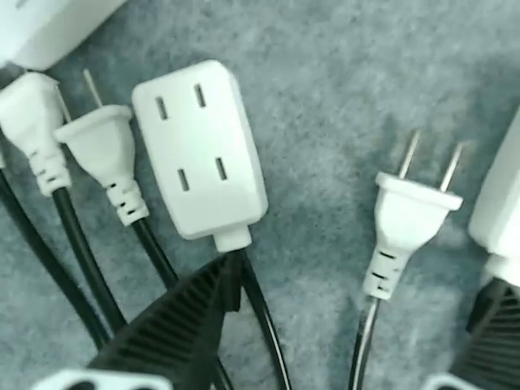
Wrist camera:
The four-slot block has a width of 31 mm.
At full length, the four-slot block measures close to 57 mm.
The distance separating the bare-pronged plug located at (409, 214) and the four-slot block located at (199, 151) is roughly 65 mm.
